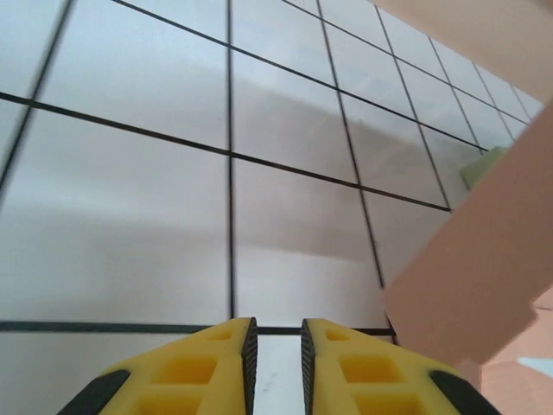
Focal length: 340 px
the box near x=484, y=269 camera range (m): 0.141
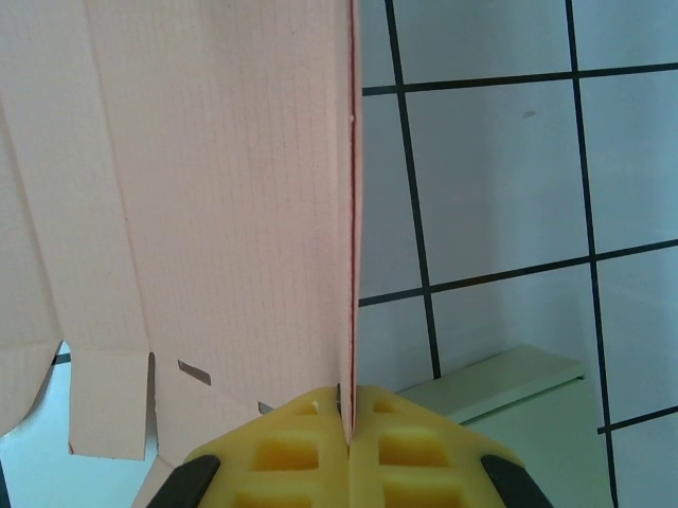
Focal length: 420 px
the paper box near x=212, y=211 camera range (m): 0.152
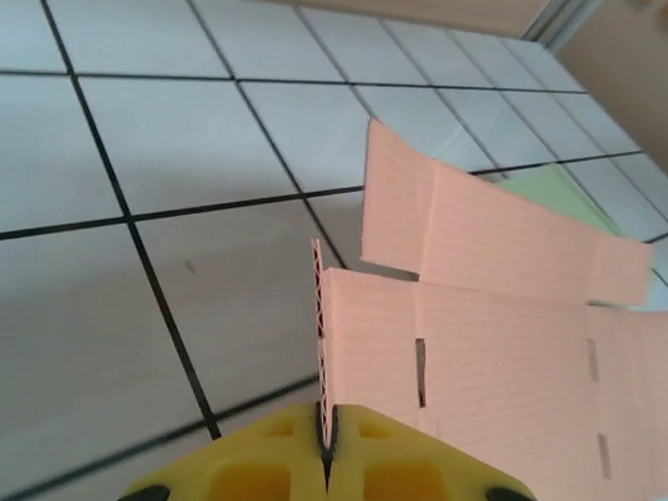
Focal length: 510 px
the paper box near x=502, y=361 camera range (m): 0.188
